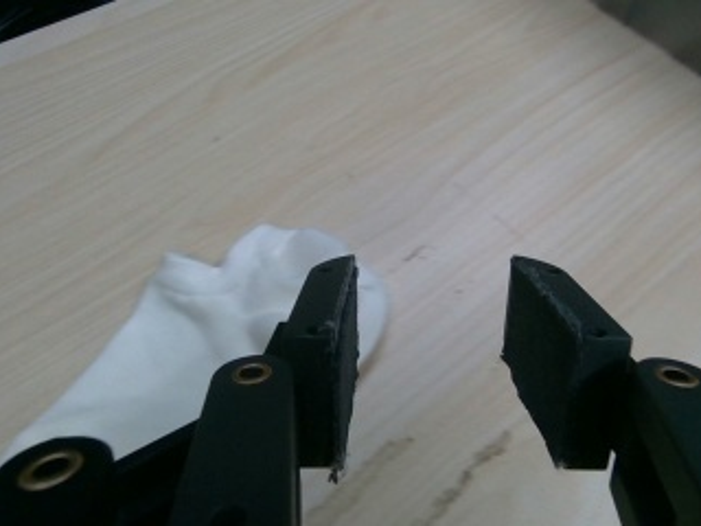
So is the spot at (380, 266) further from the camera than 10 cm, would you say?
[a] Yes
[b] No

a

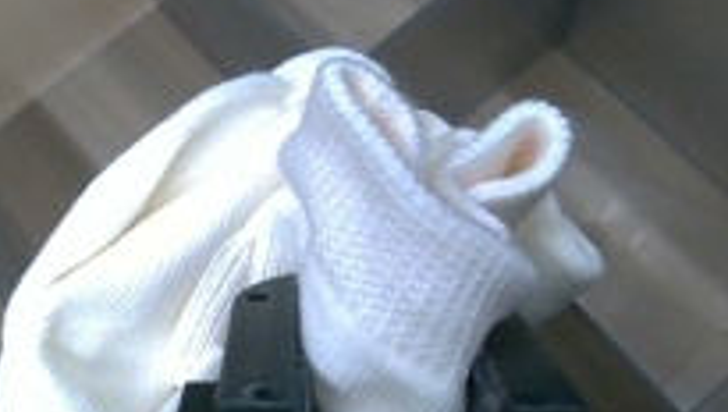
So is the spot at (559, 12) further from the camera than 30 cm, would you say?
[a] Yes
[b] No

b

